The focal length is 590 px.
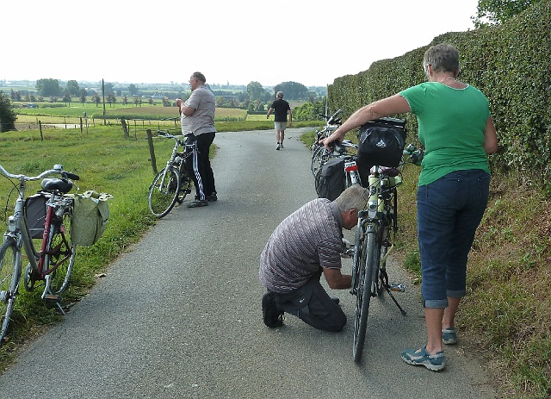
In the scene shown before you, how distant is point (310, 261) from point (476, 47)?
17.4ft

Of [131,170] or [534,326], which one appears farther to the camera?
[131,170]

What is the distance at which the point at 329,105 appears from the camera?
38.2 metres

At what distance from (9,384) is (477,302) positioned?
148 inches

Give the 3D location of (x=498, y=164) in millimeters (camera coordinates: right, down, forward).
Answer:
(3104, -490, 8258)

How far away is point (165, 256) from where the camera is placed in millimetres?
7398

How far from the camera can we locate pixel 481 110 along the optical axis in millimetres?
4051

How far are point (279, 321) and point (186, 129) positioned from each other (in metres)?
6.14

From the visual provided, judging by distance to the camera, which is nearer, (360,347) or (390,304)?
(360,347)

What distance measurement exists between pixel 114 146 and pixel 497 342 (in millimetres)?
28638

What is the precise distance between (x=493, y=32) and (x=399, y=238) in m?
3.14

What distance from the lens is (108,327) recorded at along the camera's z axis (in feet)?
16.9

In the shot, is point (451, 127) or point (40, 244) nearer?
point (451, 127)

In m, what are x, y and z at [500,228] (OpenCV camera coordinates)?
(2.55, 0.33, 6.73)

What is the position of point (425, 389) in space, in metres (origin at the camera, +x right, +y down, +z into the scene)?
(1.00, 1.26, 3.96)

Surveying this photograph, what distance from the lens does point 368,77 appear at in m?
20.1

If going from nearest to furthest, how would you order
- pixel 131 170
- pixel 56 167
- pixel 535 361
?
pixel 535 361
pixel 56 167
pixel 131 170

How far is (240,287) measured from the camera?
6.19 metres

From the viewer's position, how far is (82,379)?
13.8ft

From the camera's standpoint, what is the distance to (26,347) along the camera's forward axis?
4.72 m

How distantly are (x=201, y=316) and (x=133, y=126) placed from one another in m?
48.7

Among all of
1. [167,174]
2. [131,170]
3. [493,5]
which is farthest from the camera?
[493,5]

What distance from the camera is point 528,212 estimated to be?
6609mm
